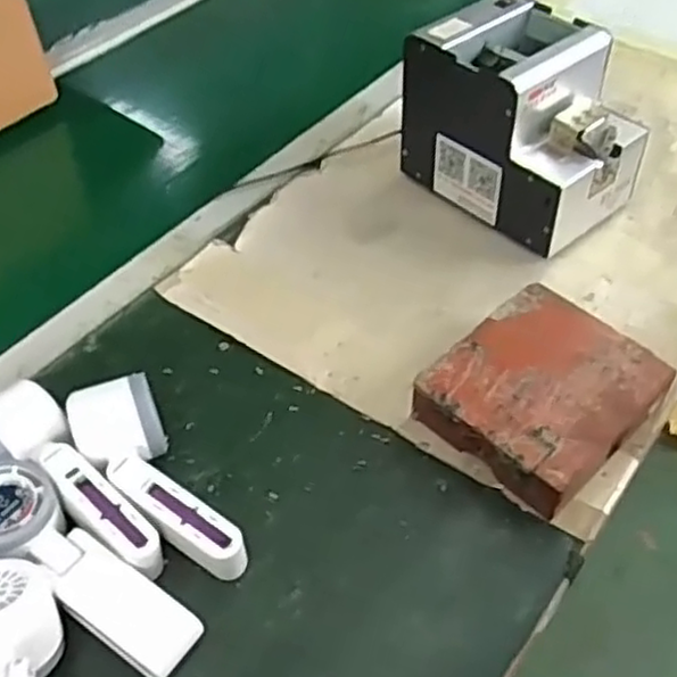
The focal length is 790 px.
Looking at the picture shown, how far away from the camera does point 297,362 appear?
62.5 centimetres

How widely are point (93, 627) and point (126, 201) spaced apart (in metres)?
0.637

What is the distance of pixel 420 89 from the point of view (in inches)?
27.74

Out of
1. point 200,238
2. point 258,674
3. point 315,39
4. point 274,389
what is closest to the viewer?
point 258,674

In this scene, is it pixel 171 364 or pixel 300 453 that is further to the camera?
pixel 171 364

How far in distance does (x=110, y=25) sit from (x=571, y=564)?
2.853 feet

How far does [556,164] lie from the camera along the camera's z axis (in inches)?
25.94

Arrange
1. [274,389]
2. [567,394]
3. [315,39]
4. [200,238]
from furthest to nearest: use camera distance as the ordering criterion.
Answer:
[315,39]
[200,238]
[274,389]
[567,394]

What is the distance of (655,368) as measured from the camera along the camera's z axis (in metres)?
0.554

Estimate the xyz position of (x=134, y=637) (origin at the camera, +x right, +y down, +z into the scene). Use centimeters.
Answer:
(-11.9, 17.5, 46.2)

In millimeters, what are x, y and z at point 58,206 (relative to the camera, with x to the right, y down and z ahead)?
(-318, -150, 927)

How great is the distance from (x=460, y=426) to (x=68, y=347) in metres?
0.316

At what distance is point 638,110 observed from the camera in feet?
2.764

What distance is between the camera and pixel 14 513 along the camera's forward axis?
48.6 centimetres

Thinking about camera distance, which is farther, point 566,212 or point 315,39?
point 315,39

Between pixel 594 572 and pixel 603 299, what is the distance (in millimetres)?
705

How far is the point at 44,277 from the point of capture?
94.7 centimetres

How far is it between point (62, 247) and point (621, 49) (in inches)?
27.31

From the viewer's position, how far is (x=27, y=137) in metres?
0.870

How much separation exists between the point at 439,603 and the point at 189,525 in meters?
0.162

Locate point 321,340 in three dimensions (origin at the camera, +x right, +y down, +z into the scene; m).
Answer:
(-0.014, 0.002, 0.640)

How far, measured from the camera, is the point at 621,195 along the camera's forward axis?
2.335ft

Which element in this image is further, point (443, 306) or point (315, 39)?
point (315, 39)
